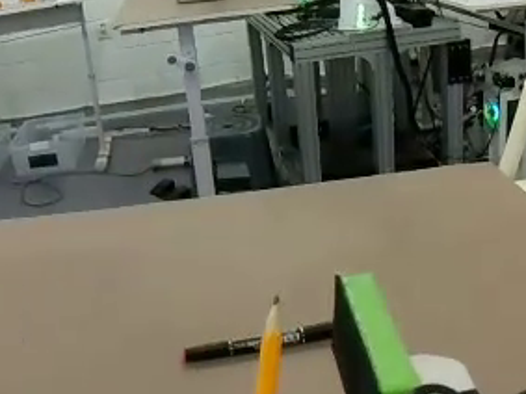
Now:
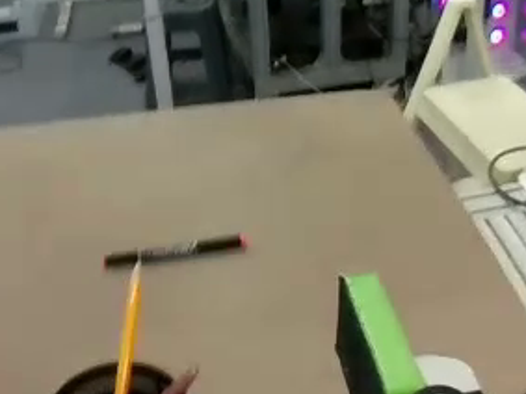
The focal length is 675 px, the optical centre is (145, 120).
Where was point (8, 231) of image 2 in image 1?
[56, 322]
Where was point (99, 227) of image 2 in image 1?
[172, 316]
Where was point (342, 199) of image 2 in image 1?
[467, 272]
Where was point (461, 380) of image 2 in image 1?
on the gripper
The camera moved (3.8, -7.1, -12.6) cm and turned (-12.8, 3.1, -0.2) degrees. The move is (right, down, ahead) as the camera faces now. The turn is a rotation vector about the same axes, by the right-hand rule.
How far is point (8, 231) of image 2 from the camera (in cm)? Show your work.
Match in image 1: (56, 322)
Lens distortion: too large to triangulate
Depth ≈ 67.5 cm
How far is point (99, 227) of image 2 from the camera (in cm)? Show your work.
Match in image 1: (172, 316)
Lens distortion: too large to triangulate
Depth ≈ 66.8 cm
